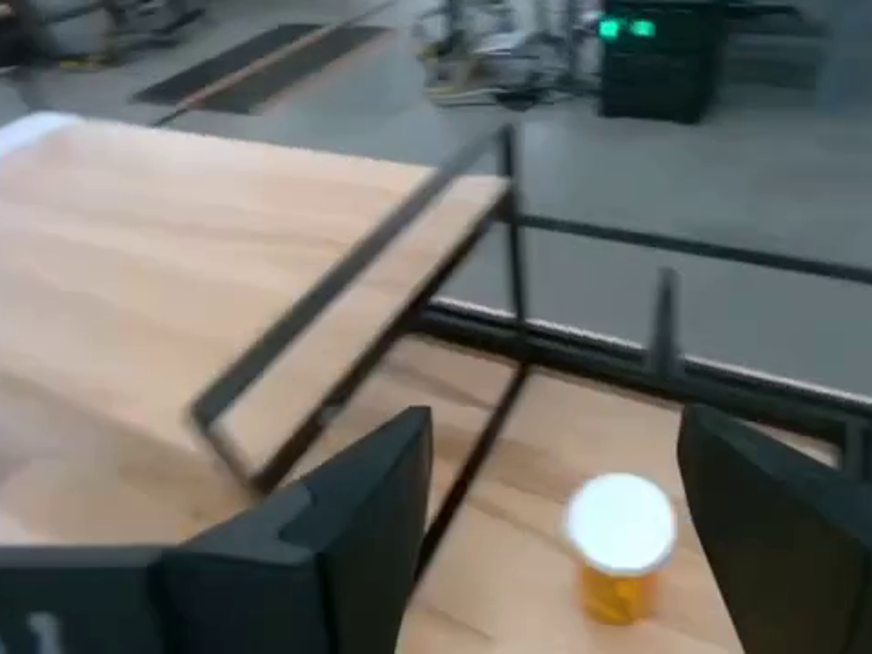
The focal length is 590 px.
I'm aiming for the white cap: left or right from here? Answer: right
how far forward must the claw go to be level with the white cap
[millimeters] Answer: 110 millimetres
